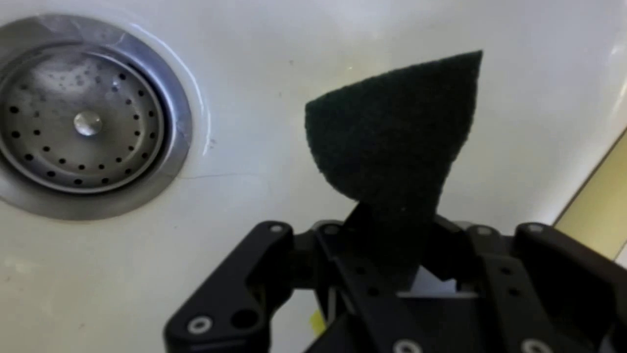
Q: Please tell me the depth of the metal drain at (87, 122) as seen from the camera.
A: 21 centimetres
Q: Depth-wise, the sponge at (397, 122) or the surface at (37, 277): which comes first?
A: the sponge at (397, 122)
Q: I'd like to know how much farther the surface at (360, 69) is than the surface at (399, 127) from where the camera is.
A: 16 centimetres
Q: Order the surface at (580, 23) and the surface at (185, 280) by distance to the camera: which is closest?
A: the surface at (185, 280)
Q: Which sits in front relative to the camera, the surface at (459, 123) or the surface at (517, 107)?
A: the surface at (459, 123)
